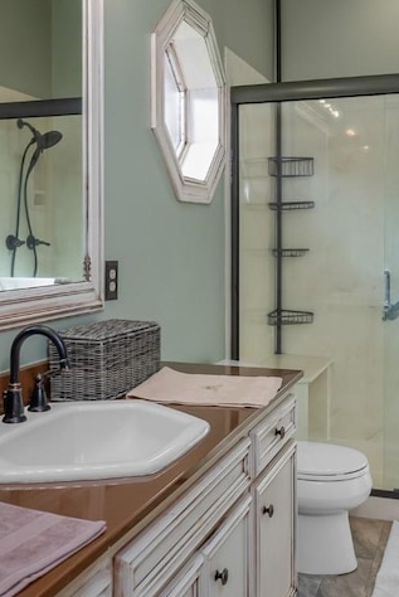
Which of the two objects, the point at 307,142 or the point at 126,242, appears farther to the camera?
the point at 307,142

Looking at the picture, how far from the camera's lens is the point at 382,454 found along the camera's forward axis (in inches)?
126

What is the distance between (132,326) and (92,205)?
35 centimetres

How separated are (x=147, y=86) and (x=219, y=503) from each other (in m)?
1.34

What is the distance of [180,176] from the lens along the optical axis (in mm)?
2542

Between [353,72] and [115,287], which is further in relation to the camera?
[353,72]

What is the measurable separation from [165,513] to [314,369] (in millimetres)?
2050

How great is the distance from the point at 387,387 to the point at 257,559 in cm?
155

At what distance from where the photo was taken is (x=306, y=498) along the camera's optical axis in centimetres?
250

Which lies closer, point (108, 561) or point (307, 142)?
point (108, 561)

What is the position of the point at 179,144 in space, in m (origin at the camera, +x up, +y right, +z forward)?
(0.58, -0.07, 2.58)

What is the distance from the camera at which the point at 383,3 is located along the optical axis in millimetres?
3626

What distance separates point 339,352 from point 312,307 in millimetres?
240

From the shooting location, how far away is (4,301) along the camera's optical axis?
1.60 metres

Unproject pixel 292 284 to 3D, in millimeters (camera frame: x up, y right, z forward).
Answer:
(74, 452, 3383)

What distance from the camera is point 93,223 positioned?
195 centimetres

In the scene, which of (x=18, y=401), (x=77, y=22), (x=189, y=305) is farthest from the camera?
(x=189, y=305)

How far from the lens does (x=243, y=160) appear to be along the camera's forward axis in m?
3.24

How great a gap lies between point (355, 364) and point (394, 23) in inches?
72.0

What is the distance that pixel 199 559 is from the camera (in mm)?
1415

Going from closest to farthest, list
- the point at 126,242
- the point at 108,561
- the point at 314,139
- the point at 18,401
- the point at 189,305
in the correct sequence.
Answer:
1. the point at 108,561
2. the point at 18,401
3. the point at 126,242
4. the point at 189,305
5. the point at 314,139

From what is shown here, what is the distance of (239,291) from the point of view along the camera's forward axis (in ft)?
10.6

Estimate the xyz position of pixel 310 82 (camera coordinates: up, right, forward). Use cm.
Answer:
(98, 50, 312)
